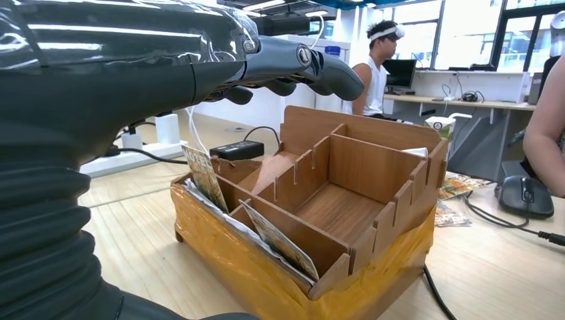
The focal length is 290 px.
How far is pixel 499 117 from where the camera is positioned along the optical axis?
70.85 inches

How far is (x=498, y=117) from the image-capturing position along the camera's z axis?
180.2cm
